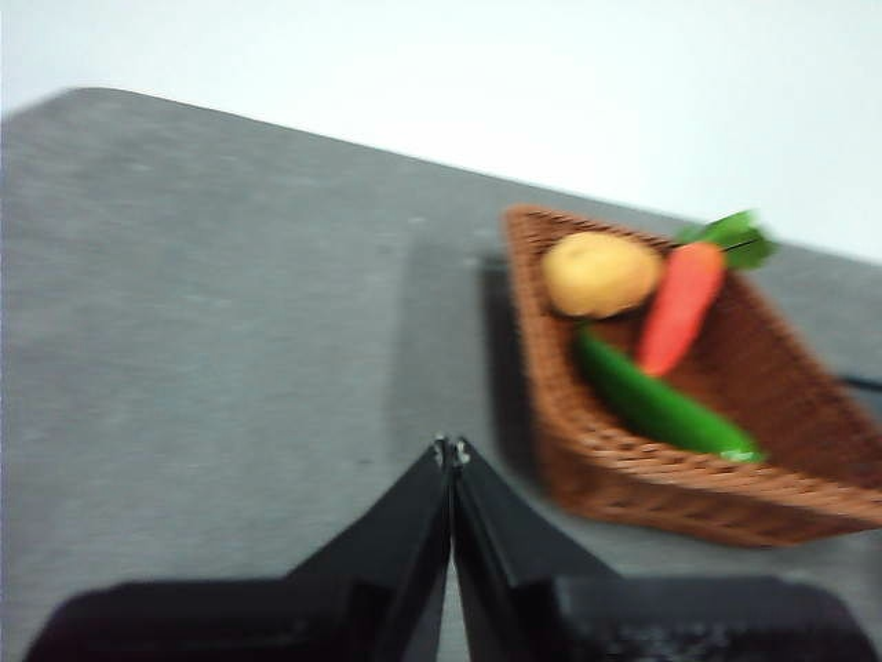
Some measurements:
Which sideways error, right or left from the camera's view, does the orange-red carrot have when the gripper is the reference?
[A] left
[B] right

[B] right

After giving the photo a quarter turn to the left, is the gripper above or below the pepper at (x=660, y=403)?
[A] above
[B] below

[B] below

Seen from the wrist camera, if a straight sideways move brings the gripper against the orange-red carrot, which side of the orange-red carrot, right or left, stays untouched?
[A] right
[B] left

[A] right

